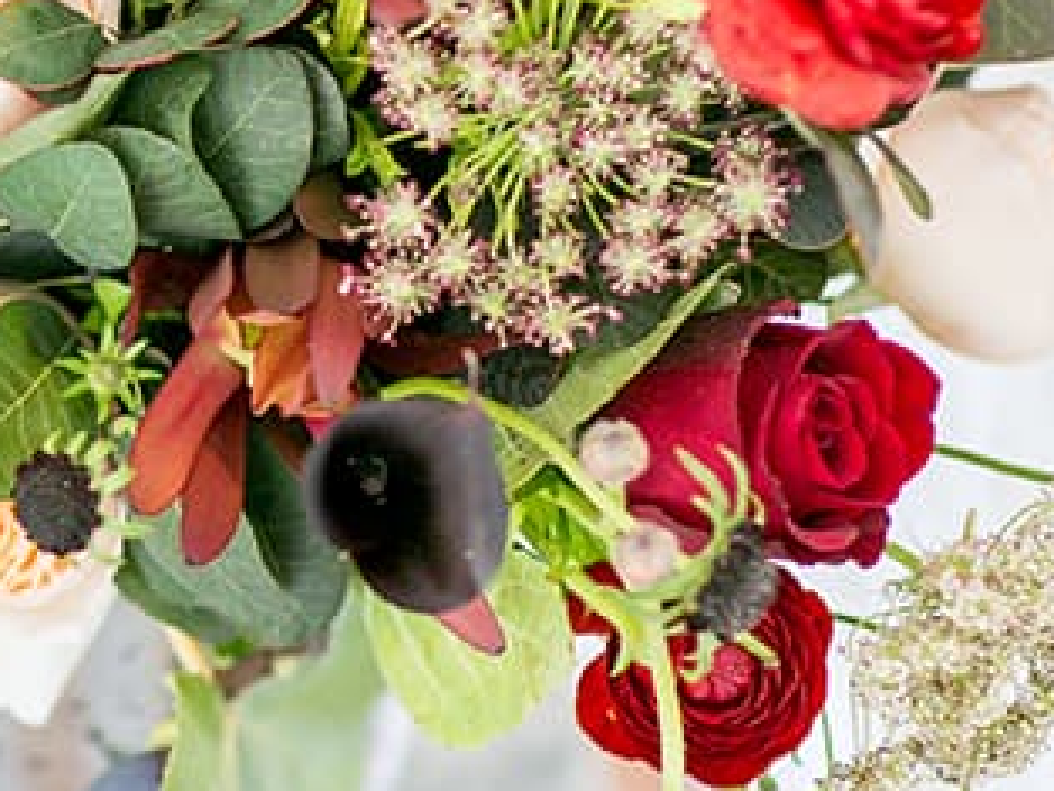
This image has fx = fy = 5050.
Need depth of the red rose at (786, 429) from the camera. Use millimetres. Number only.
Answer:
1050
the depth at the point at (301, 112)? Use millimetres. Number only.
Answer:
1064
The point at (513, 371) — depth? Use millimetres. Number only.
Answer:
1089
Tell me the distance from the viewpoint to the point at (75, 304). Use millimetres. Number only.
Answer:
1141
